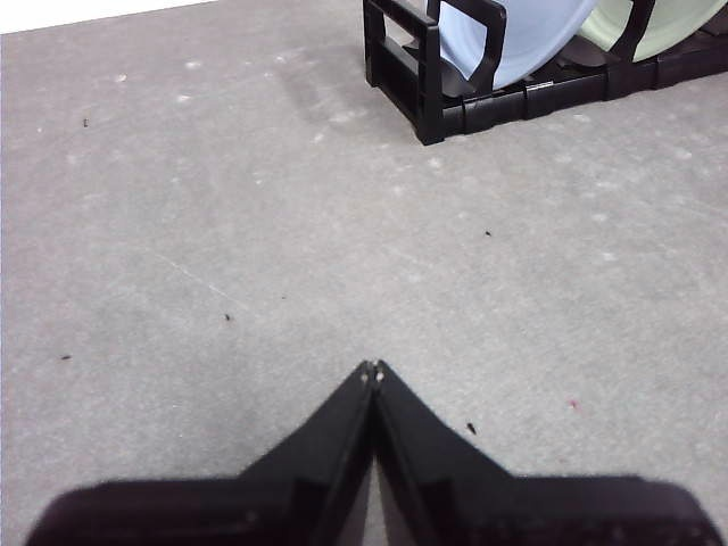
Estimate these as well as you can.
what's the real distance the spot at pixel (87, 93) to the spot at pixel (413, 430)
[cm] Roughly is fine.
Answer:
47 centimeters
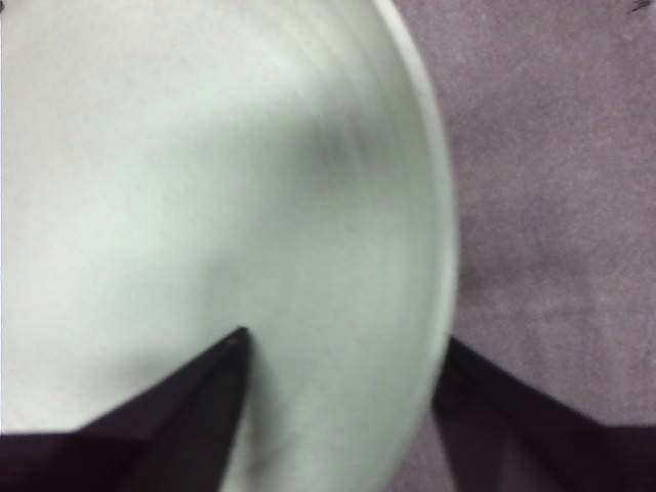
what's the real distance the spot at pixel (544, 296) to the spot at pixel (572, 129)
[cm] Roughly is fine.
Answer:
10 centimeters
